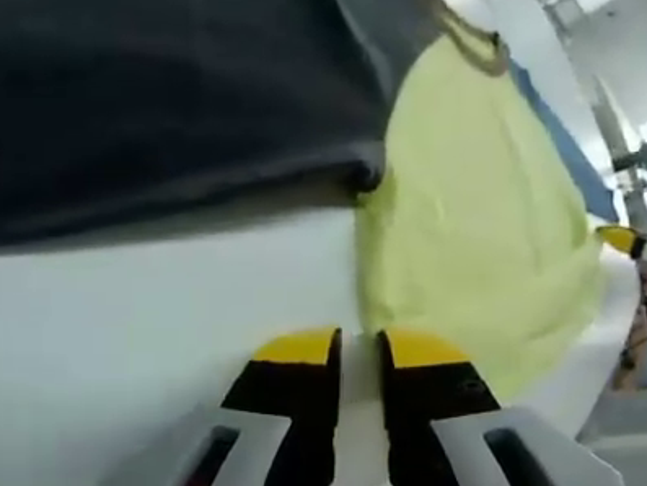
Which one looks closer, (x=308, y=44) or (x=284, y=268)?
(x=284, y=268)

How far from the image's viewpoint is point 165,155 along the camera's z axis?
0.10 metres

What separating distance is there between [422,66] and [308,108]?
11.1cm

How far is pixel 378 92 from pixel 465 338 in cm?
13.8

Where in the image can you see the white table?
[33,323]

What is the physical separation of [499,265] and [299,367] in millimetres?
159

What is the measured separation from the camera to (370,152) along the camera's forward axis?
0.14 meters

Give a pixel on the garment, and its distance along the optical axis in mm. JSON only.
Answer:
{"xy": [483, 206], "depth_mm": 202}

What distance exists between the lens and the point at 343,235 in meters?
0.14

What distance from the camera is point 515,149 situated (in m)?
0.26

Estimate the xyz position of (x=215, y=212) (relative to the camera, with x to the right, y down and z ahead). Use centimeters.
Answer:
(-3.7, -0.9, 11.5)

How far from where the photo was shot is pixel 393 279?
0.470 ft

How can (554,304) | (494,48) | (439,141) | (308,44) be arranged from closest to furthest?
(308,44) → (439,141) → (554,304) → (494,48)

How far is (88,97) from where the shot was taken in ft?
0.30

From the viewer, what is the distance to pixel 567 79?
551 mm

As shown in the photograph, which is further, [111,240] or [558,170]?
[558,170]

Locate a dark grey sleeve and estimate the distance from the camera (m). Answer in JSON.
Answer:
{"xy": [96, 108], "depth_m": 0.092}

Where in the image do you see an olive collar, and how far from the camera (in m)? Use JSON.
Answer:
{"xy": [473, 44], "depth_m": 0.261}

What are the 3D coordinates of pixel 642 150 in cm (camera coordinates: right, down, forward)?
(94.0, -22.1, 66.8)

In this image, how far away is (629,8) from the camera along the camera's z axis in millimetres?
2482
